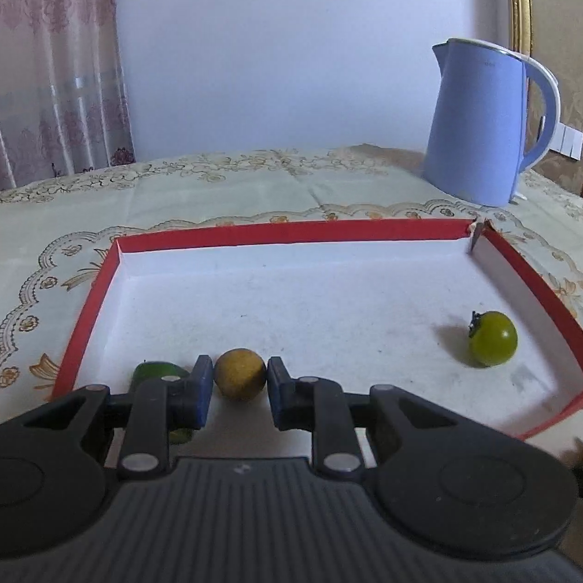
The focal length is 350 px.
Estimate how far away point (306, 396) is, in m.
0.10
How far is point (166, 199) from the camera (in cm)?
38.7
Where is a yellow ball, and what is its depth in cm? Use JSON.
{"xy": [240, 376], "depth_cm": 14.7}
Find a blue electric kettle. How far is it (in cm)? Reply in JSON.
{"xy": [476, 159], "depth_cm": 37.0}
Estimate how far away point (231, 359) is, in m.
0.15
